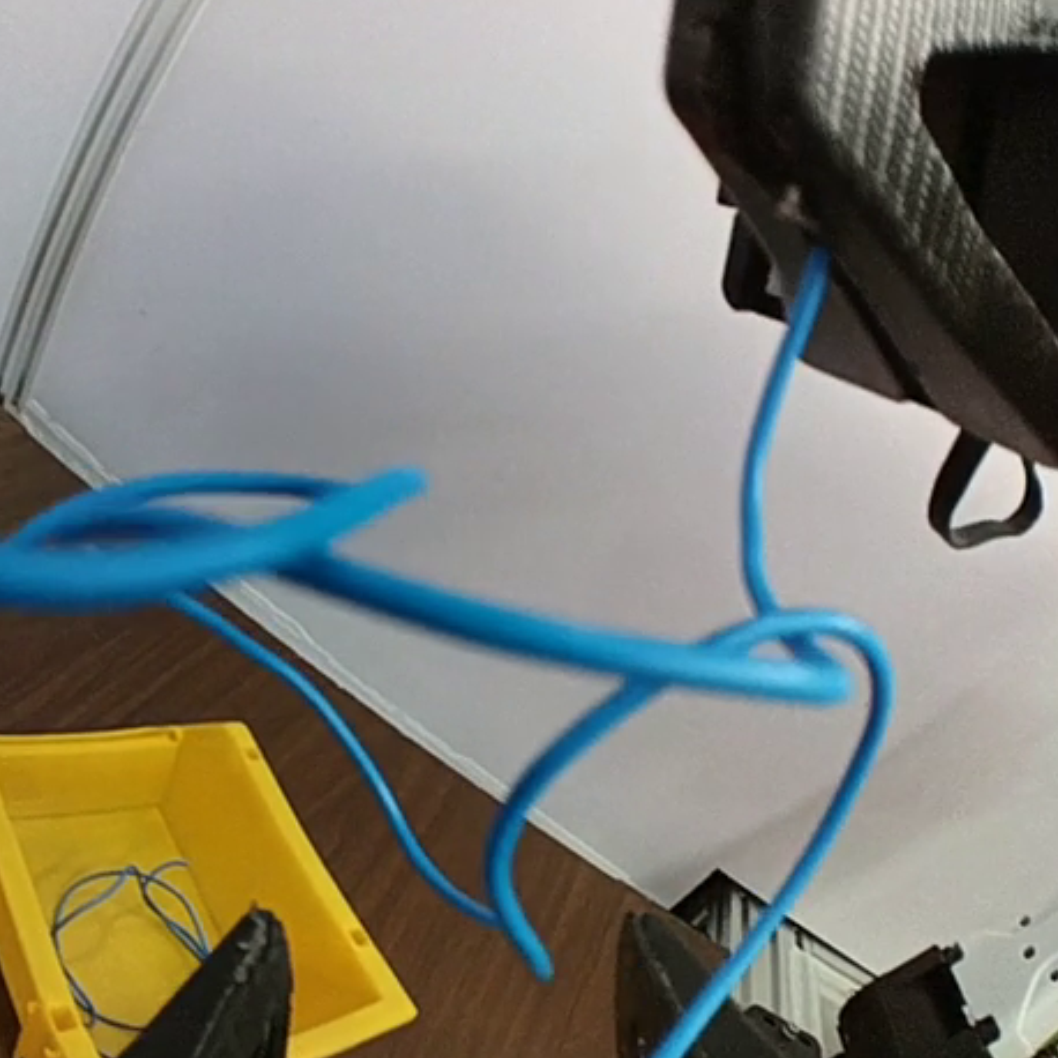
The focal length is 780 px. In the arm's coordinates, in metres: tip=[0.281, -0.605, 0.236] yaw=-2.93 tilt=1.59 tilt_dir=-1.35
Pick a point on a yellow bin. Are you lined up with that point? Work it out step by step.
Yellow bin: at (47, 811)
Where the gripper would land, going straight down: (453, 950)
Offset right in the picture ≈ -0.087 m
Offset up in the picture ≈ 0.161 m
Picture right, in the arm's axes = (cos(yaw), sin(yaw)) = (cos(-2.93), sin(-2.93)) = (-0.978, -0.210)
Picture up, in the arm's axes = (-sin(yaw), cos(yaw)) = (0.210, -0.978)
Move = offset right × picture right + offset up × picture up = -0.087 × (-0.978, -0.210) + 0.161 × (0.210, -0.978) = (0.119, -0.139) m
Target = tip + move = (0.281, -0.605) + (0.119, -0.139) = (0.400, -0.744) m
Length of the move = √(0.119² + (-0.139)²) = 0.183 m
Lined up (within 0.02 m)? 0.183 ≥ 0.02, so no
